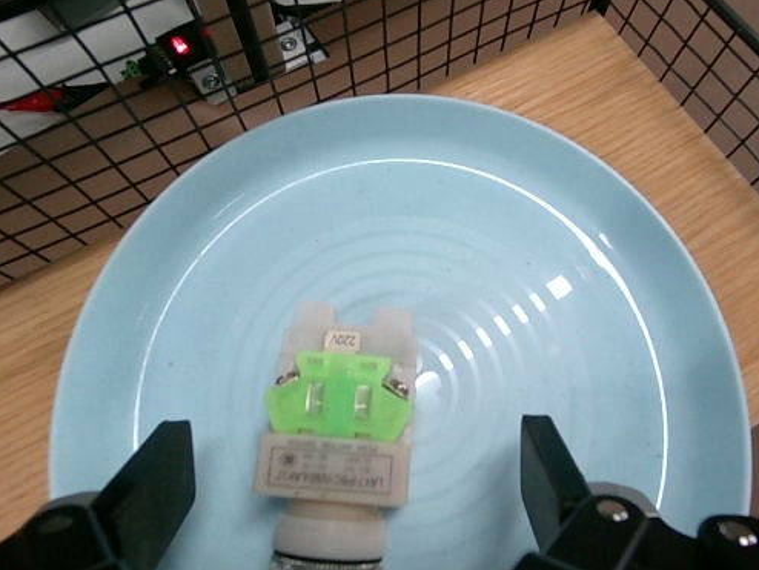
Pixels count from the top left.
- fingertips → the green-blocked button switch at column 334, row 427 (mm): 19
